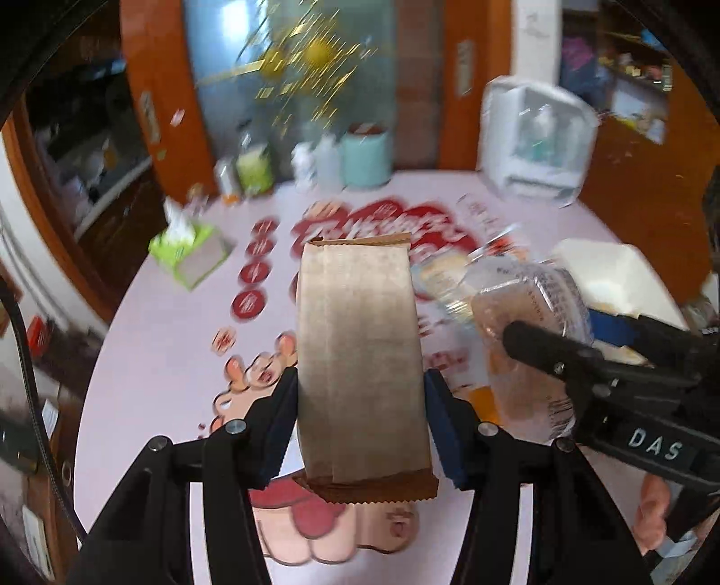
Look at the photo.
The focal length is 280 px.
<question>Which vertical line of a 3x3 composition grid lies farther from the green tissue box at 188,263: left or right?
(1) right
(2) left</question>
<answer>(1) right</answer>
<question>Which way, right or left, is the wrong direction to pan the camera to centre the green tissue box at 188,263?
(1) left
(2) right</question>
<answer>(2) right</answer>
